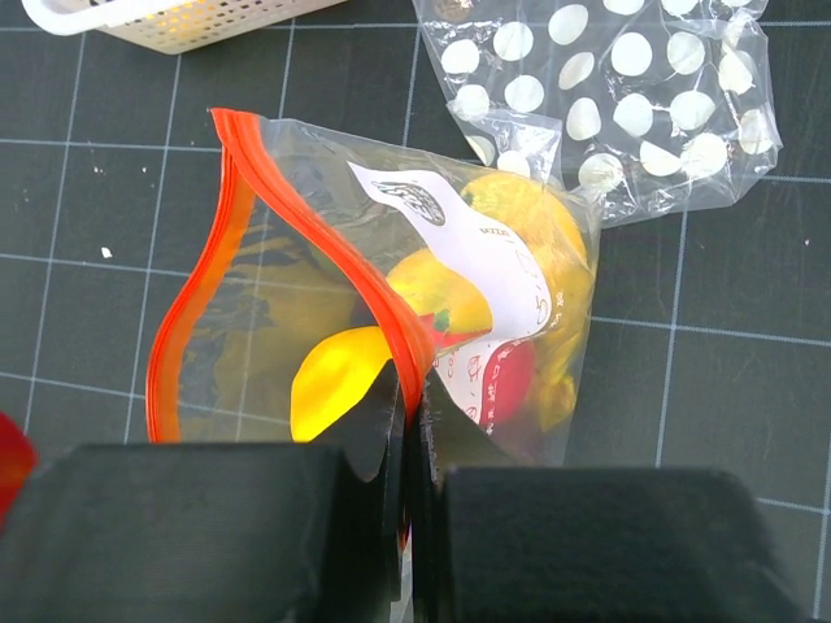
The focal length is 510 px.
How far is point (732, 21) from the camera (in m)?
0.343
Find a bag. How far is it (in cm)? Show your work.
Position in the image: (656, 85)
Edge pixels: (451, 112), (773, 112)
Apparent size = 773 − 451 = 322 px
Real size ≈ 21.8 cm
Distance from the camera = focal length × real size ÷ apparent size = 510 × 21.8 ÷ 322 = 34.5 cm
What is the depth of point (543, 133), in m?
0.362
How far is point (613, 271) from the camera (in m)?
0.360
